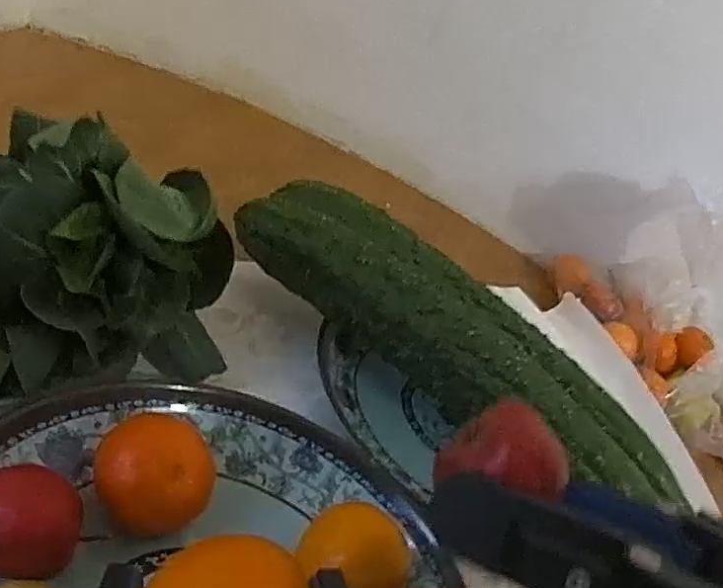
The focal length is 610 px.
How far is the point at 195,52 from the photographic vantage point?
0.522 m

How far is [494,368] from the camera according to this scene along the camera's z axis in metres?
0.234

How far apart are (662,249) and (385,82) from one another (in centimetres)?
25.7

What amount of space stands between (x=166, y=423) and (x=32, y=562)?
5.4 centimetres

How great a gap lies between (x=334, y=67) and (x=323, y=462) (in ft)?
1.285

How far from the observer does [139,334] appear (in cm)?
20.3

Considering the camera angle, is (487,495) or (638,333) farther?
(638,333)

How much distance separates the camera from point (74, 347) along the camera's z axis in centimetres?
18.0

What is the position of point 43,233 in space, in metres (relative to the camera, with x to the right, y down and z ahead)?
(-0.093, -0.021, 0.163)

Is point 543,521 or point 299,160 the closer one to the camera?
point 543,521

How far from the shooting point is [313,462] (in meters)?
0.200

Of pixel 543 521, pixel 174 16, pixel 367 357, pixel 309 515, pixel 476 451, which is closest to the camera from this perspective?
pixel 543 521

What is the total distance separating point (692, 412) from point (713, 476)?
0.055m

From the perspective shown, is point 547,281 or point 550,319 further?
point 547,281

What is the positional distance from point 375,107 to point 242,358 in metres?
0.324

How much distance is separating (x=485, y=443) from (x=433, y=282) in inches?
5.74

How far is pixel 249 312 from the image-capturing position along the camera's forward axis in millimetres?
281

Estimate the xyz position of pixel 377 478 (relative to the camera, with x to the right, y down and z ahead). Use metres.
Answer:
(0.007, 0.062, 0.200)

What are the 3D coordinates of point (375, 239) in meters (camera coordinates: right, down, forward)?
(0.007, -0.025, 0.281)

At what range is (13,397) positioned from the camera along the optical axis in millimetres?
162

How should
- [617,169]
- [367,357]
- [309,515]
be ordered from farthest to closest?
1. [617,169]
2. [367,357]
3. [309,515]

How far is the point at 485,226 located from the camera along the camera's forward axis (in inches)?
20.72

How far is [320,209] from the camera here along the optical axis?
0.294 metres
